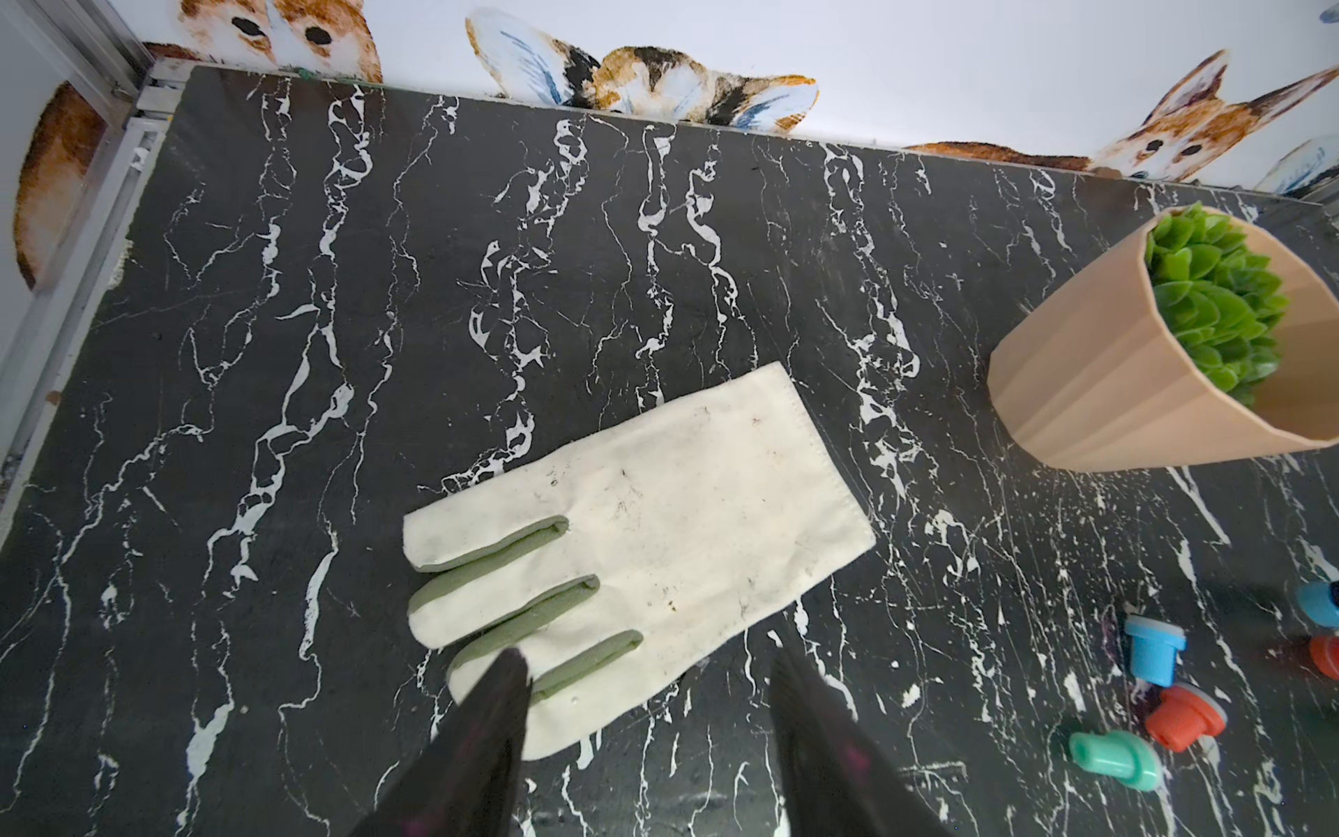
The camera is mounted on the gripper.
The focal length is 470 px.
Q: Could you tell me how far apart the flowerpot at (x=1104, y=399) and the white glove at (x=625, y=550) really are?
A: about 28.8 centimetres
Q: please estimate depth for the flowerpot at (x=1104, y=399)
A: about 27.0 centimetres
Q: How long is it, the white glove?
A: about 22.5 centimetres
